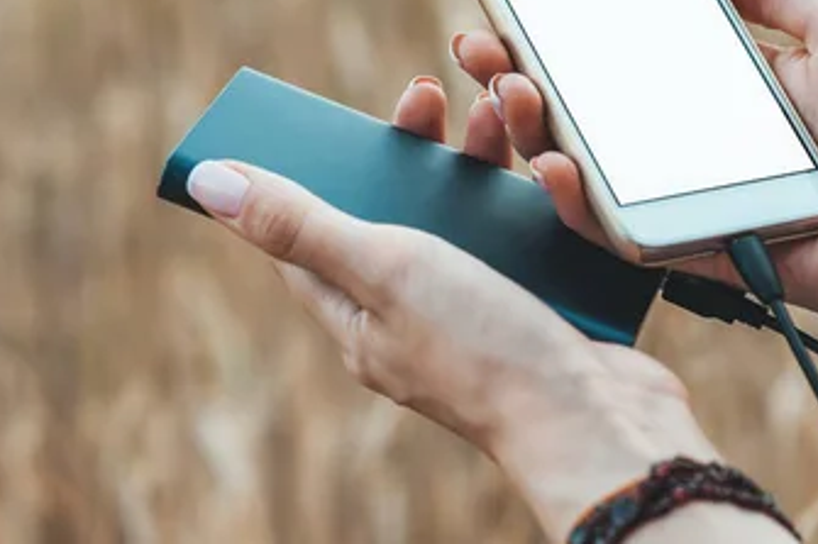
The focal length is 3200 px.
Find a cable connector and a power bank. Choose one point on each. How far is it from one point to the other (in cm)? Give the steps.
Cable connector: pixel (711, 301), depth: about 84.5 cm
Power bank: pixel (416, 196), depth: about 86.1 cm
Offset across the image: about 8.3 cm
Depth offset = 86.1 - 84.5 = 1.6 cm
Total distance = sqrt(offset across the image^2 + depth offset^2) = sqrt(8.3^2 + 1.6^2) = 8.5 cm
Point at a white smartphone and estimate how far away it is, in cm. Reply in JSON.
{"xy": [631, 50], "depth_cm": 88.0}
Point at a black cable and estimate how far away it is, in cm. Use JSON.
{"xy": [763, 318], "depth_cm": 83.9}
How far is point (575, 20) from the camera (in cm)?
88.4
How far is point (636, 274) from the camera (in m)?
0.837
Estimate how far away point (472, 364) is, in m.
0.803
